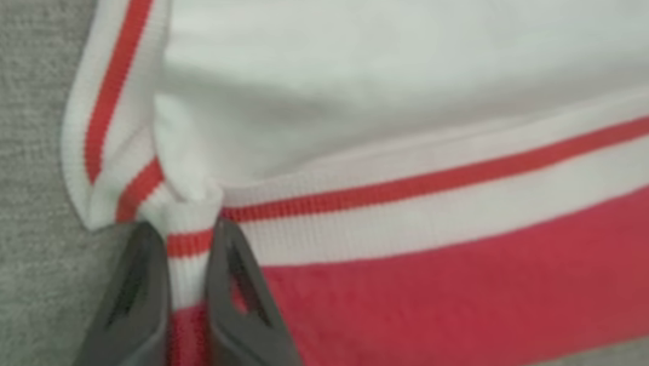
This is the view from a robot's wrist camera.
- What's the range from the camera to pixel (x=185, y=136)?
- Approximately 0.095 m
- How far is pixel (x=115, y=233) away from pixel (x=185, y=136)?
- Approximately 0.020 m
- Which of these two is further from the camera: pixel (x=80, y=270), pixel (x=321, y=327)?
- Pixel (x=321, y=327)
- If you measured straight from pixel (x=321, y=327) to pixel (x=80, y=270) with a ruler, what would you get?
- Approximately 0.044 m
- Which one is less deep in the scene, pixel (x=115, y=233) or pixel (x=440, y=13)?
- Pixel (x=115, y=233)
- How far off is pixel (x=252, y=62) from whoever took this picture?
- Approximately 0.096 m
